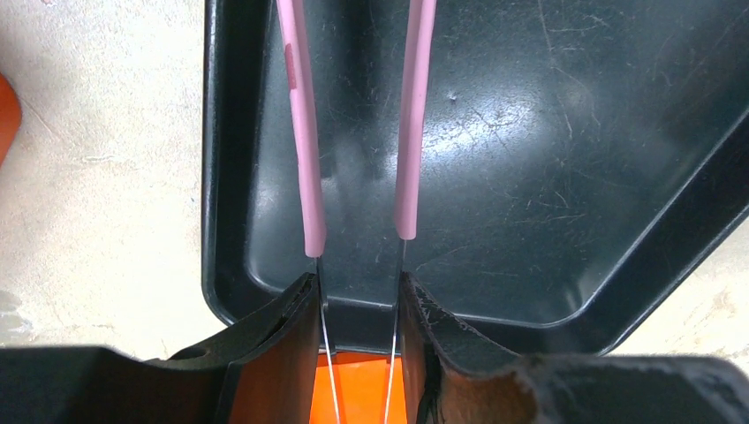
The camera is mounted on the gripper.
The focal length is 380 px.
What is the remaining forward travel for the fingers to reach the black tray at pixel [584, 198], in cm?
5.5
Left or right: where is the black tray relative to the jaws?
right
